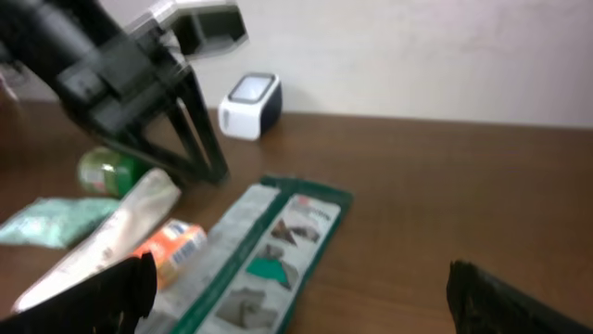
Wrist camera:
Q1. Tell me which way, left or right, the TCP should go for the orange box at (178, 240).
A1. Left

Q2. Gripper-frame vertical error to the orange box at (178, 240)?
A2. Down 127 mm

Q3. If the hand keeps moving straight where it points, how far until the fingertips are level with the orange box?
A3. Approximately 176 mm

